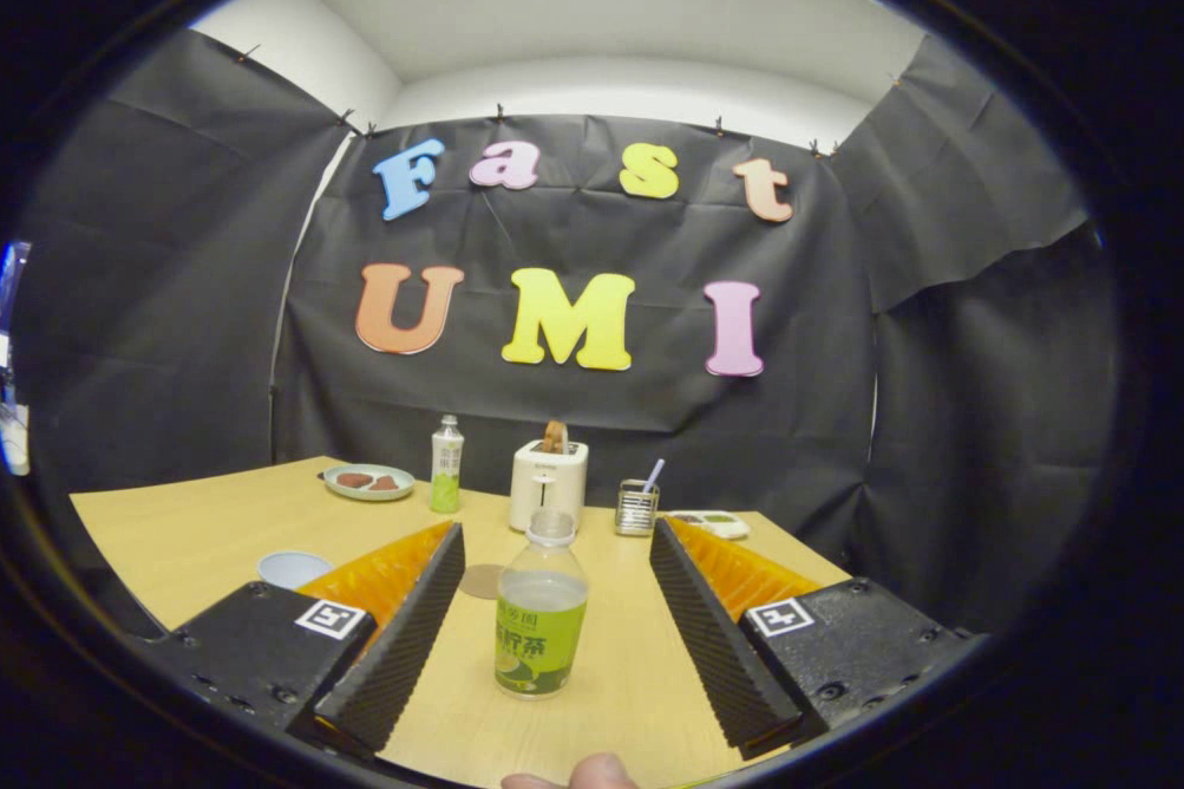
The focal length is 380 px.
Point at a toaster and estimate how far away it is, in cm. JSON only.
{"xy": [548, 483], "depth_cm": 59.5}
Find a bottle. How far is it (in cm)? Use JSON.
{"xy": [541, 604], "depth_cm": 18.7}
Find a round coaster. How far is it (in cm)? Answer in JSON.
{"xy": [481, 581], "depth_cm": 40.0}
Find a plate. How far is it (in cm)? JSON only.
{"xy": [368, 482], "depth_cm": 69.1}
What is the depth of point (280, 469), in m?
0.650
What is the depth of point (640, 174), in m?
0.961
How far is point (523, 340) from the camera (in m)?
0.941
